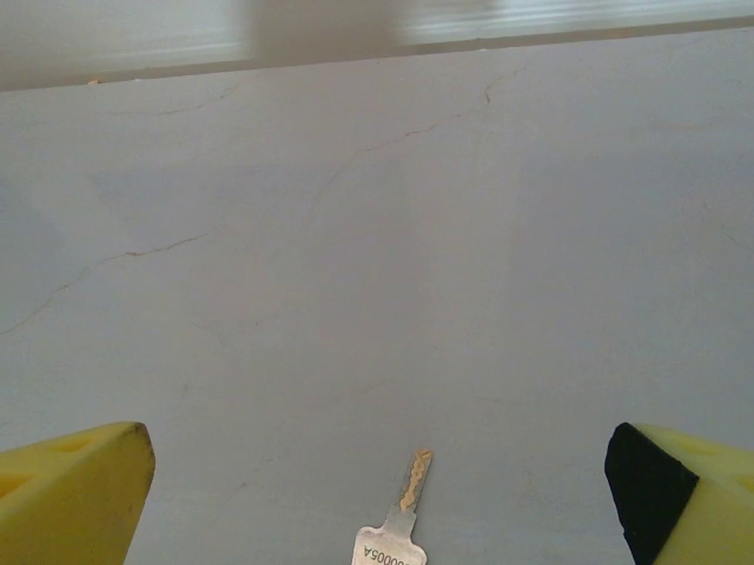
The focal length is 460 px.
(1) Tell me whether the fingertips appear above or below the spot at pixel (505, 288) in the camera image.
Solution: below
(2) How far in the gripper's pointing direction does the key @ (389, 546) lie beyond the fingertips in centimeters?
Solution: about 2.7 cm
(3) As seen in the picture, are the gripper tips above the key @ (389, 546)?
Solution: yes
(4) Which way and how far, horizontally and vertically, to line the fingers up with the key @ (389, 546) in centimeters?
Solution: right 0.3 cm, down 7.4 cm
